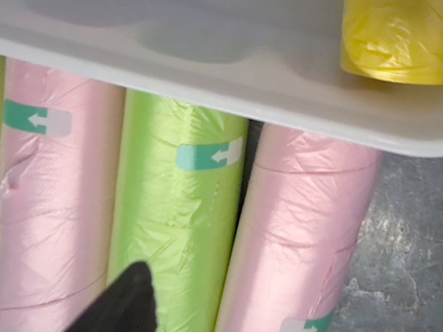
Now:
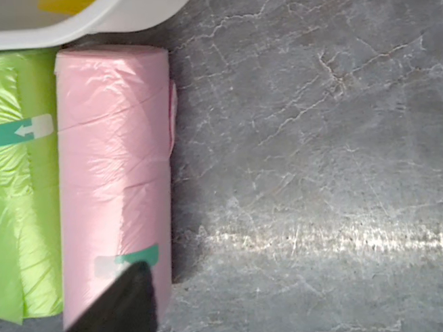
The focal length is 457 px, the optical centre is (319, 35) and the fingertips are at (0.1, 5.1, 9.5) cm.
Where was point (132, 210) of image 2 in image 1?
[324, 275]
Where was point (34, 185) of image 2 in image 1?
[210, 217]
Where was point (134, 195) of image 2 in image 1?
[337, 259]
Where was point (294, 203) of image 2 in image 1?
out of view
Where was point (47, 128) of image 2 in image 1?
[238, 155]
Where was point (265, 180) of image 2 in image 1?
out of view
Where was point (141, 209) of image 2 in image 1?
[332, 276]
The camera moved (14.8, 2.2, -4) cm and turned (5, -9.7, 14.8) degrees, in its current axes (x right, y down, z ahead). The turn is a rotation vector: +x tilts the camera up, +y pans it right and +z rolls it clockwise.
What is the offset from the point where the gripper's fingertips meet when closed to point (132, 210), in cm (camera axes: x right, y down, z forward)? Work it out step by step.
Match in image 1: (324, 275)
Lens distortion: small
Corrected for the turn = (324, 275) rotated by (-5, 9.7, -14.8) degrees = (476, 315)
Parallax in x = 476 − 132 = 344 px
Pixels from centre = 476 − 319 = 157 px
Depth = (focal length × move right − pixels from centre × move ahead) / parallax = (457 × 14.8 − 157 × (-4)) / 344 = (6763.6 − (-628)) / 344 = 7391.6 / 344 = 21.5 cm
Right of the camera ≈ -8.8 cm
Down from the camera ≈ 7.7 cm
Offset = (right, down, depth) − fingertips = (-8.8, 7.7, 21.5) − (0.1, 5.1, 9.5) = (-8.9, 2.6, 12.0) cm
Between the fingers? no
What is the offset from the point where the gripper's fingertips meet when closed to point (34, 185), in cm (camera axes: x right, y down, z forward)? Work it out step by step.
Match in image 1: (210, 217)
Lens distortion: small
Corrected for the turn = (210, 217) rotated by (-5, 9.7, -14.8) degrees = (342, 274)
Parallax in x = 342 − 34 = 308 px
Pixels from centre = 342 − 319 = 23 px
Depth = (focal length × move right − pixels from centre × move ahead) / parallax = (457 × 14.8 − 23 × (-4)) / 308 = (6763.6 − (-92)) / 308 = 6855.6 / 308 = 22.3 cm
Right of the camera ≈ -14.0 cm
Down from the camera ≈ 6.8 cm
Offset = (right, down, depth) − fingertips = (-14.0, 6.8, 22.3) − (0.1, 5.1, 9.5) = (-14.1, 1.7, 12.8) cm
Between the fingers? no
